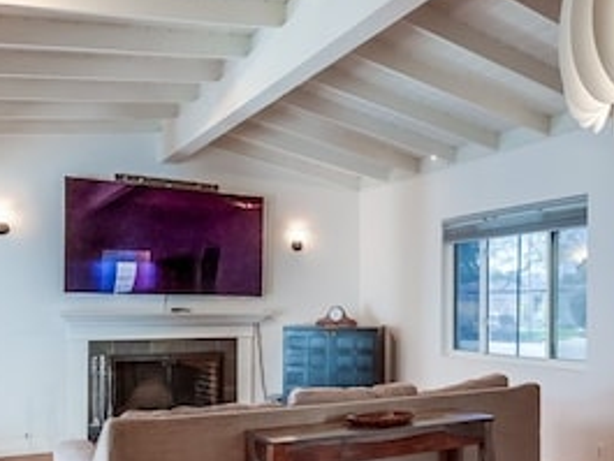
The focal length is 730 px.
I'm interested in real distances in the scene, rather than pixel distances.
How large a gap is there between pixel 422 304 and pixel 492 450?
134 inches

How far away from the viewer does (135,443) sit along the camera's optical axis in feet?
8.99

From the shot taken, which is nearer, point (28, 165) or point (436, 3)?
point (436, 3)

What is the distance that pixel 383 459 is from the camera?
3.10m

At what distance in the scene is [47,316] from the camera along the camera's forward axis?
641 centimetres

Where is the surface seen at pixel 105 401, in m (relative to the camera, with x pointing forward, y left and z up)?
(6.36, 1.59, -1.43)

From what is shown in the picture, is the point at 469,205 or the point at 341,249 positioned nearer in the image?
the point at 469,205

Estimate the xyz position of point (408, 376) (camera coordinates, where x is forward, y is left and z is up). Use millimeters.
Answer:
(6641, -947, -1350)

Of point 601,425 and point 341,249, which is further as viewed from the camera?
point 341,249

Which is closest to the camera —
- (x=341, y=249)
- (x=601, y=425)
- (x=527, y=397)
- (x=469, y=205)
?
(x=527, y=397)

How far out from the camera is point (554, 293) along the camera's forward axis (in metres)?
4.99

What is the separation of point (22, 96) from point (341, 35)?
2.78 m

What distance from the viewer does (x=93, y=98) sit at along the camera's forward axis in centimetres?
547

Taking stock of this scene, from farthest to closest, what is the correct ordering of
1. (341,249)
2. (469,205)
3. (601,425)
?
(341,249) > (469,205) > (601,425)

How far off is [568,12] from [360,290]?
19.2 feet

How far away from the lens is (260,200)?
23.4 ft

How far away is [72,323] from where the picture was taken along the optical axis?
6.33m

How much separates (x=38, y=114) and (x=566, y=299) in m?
4.08

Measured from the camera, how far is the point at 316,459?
2.74m

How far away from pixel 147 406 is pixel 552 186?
391cm

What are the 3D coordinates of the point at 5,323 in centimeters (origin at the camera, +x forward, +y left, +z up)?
(630, 226, -76)

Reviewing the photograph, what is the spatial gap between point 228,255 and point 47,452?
216 cm

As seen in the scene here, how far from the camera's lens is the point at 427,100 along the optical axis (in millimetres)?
5188
